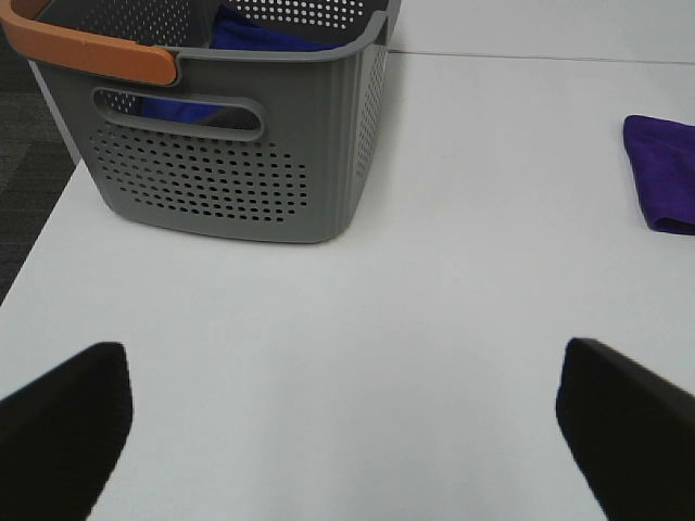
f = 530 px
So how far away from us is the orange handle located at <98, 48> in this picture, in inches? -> about 12.9 in
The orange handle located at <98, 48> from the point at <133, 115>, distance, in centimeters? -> about 8.7 cm
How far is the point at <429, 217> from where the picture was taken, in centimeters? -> about 49.6 cm
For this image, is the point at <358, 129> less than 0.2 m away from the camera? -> no
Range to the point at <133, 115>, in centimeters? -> about 41.0 cm
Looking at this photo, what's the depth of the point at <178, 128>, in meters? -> about 0.373 m
